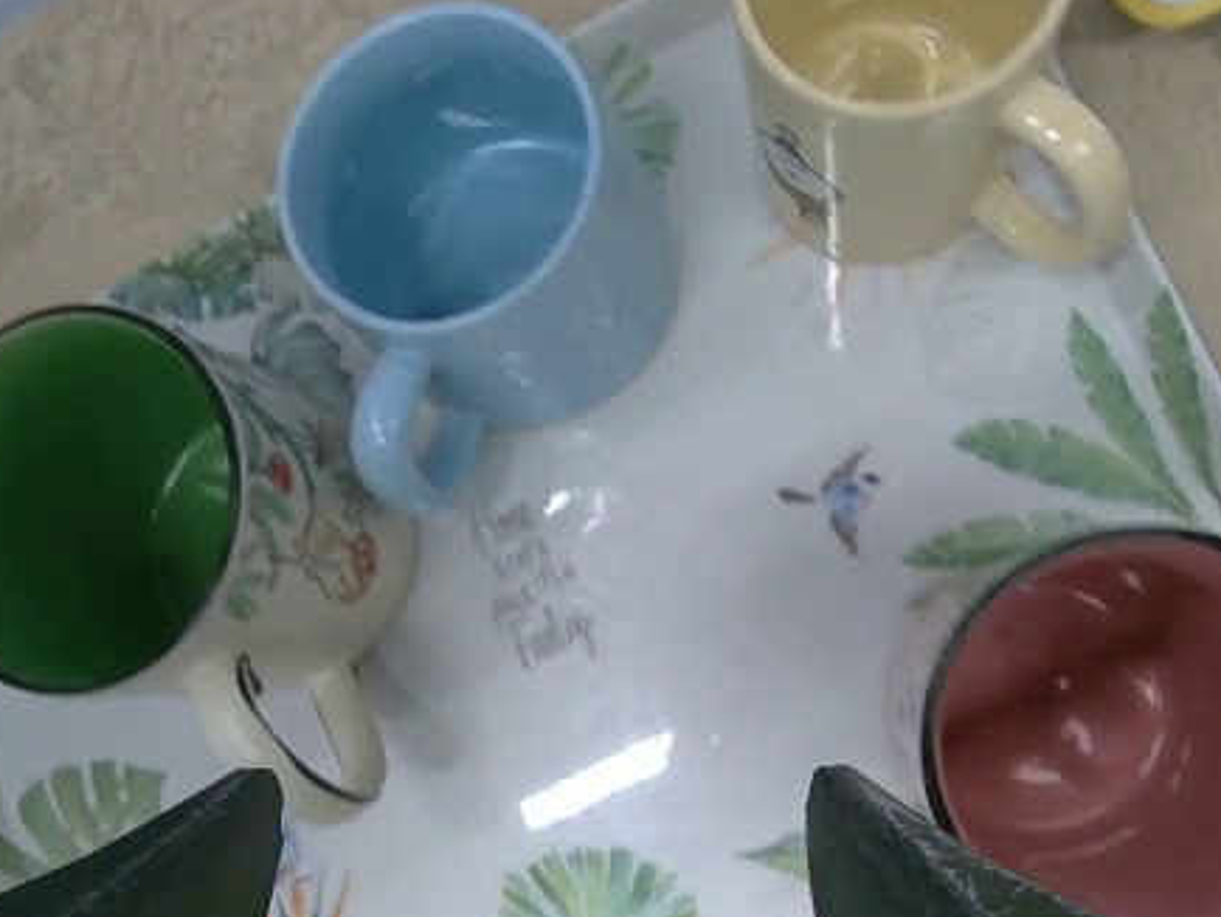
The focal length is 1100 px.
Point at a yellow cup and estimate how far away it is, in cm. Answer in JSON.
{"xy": [898, 37], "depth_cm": 32.9}
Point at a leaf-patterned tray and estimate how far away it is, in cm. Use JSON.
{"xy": [659, 614], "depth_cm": 35.5}
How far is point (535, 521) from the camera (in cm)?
36.4
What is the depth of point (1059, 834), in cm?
31.9
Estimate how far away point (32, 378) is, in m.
0.299
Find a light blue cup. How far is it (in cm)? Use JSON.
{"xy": [471, 206], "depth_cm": 36.8}
